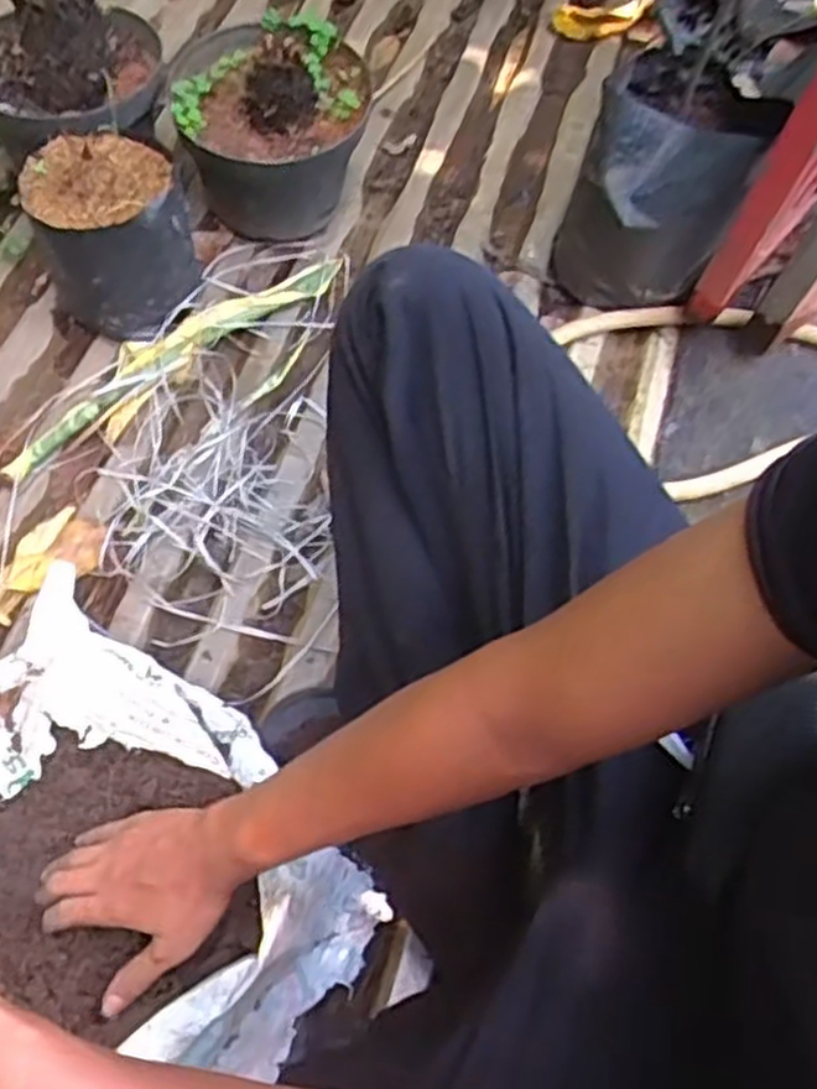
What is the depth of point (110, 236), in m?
0.893
